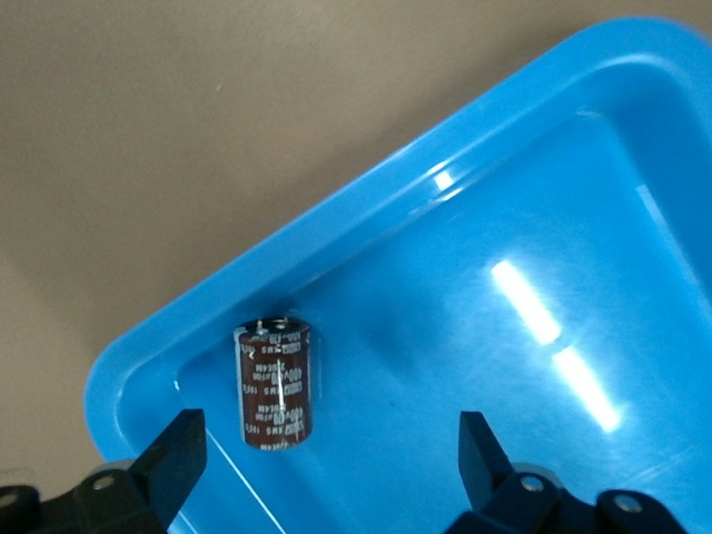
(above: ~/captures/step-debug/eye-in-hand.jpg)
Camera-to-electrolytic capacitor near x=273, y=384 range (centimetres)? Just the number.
16.3
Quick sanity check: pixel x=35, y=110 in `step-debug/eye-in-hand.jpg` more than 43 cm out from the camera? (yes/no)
no
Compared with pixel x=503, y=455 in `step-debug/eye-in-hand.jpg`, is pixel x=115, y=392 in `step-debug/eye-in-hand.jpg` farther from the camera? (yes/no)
yes
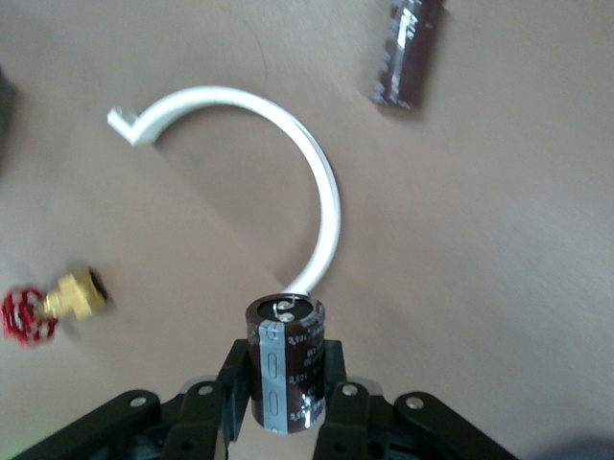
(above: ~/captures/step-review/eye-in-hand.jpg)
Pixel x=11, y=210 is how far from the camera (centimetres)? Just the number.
32.1
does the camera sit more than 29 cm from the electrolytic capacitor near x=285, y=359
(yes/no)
no
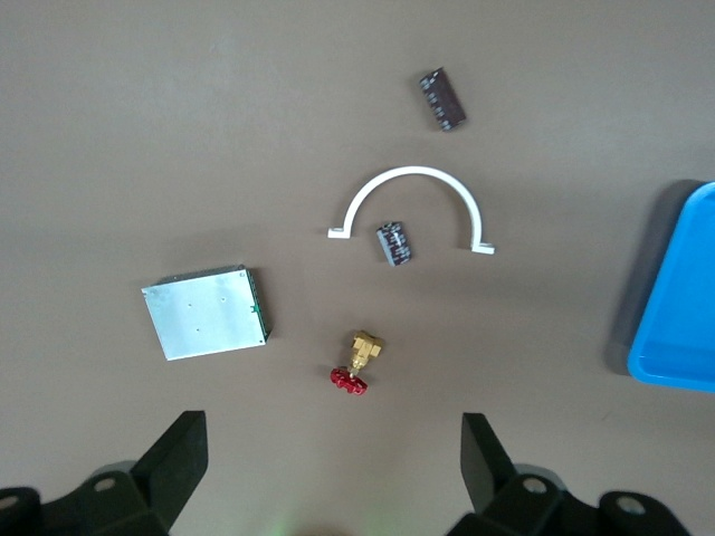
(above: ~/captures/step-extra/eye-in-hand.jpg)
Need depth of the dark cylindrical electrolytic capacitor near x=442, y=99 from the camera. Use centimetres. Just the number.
46.6
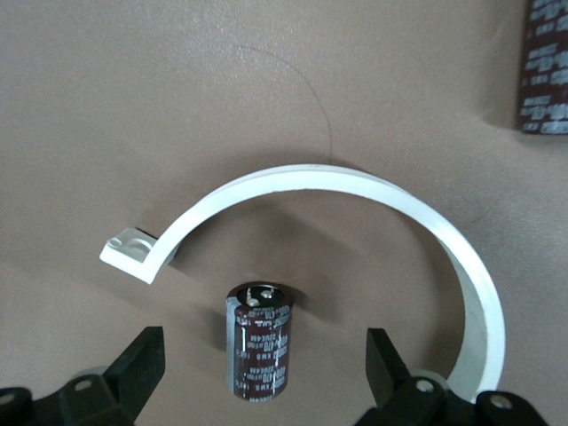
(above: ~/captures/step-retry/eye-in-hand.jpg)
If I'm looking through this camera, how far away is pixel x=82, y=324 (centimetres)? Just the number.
18.6
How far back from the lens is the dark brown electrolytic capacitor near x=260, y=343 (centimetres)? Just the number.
14.7
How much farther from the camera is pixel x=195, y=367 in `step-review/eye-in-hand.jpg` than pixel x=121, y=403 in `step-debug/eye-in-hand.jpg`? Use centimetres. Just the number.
15.5
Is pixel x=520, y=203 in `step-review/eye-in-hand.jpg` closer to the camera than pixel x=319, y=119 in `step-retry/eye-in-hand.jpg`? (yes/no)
no
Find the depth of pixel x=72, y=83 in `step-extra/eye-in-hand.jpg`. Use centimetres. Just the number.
48.2
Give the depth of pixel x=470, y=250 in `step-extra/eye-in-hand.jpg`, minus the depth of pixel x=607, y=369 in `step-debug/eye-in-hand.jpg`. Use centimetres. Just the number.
35.6
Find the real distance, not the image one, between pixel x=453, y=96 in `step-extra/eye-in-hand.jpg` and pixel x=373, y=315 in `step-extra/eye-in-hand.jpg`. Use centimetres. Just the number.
27.8
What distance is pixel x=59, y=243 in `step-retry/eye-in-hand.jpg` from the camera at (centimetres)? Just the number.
17.4
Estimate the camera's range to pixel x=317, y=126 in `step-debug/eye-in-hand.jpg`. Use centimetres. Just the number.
17.3
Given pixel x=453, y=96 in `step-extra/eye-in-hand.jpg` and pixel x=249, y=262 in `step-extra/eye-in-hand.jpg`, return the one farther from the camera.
pixel x=249, y=262 in `step-extra/eye-in-hand.jpg`
